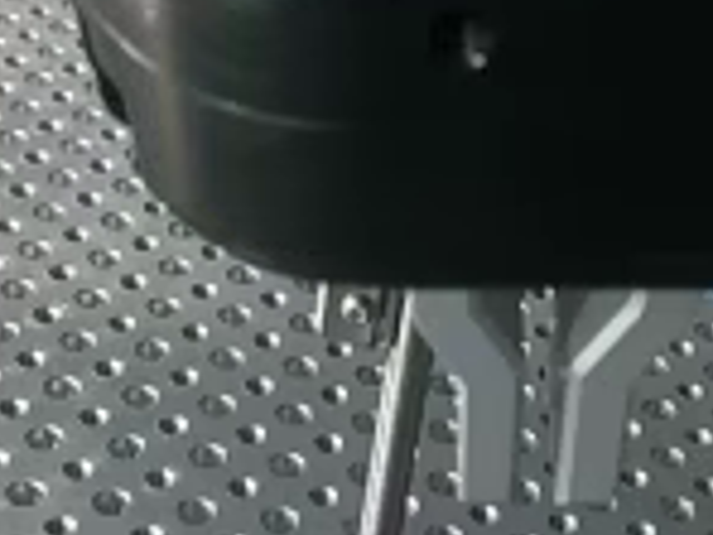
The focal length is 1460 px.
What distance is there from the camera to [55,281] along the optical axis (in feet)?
1.371

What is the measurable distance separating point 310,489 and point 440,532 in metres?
0.034

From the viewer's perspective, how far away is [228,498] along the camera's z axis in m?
0.352

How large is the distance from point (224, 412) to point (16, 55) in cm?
19.8

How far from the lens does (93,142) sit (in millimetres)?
483

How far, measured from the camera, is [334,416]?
0.383m

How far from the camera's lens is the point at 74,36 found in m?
0.540

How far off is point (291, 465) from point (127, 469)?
0.133 ft

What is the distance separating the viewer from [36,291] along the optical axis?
0.413m

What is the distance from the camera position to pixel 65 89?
1.671 feet

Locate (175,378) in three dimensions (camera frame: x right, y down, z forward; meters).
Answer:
(-0.048, 0.030, 0.392)

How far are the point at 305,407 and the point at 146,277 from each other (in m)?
0.070

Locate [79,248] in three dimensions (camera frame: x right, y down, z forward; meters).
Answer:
(-0.080, -0.005, 0.433)

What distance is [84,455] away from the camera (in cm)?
36.0

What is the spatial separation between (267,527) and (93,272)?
11.3cm

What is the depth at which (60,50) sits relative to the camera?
53.3cm

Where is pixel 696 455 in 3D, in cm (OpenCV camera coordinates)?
(9.1, 5.0, 38.5)
